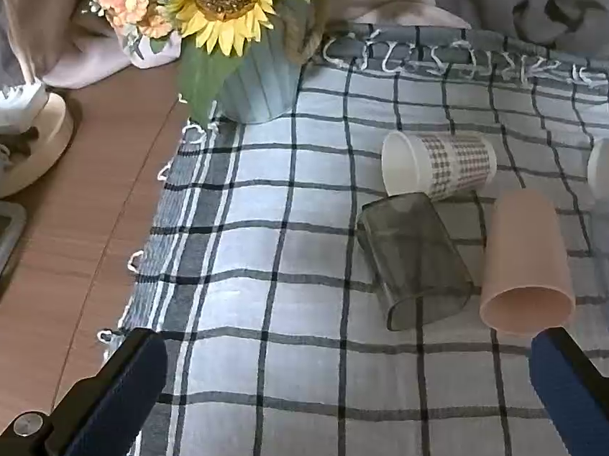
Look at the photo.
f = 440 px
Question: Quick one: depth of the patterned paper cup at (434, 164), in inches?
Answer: Approximately 14.6 in.

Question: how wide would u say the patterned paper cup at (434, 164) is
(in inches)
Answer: Probably around 2.3 in.

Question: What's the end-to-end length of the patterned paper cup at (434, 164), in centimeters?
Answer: 10.9 cm, roughly.

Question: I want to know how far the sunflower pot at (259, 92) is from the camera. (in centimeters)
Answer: 45.5 cm or so.

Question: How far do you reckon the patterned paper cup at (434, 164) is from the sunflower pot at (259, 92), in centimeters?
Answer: Close to 20.6 cm.

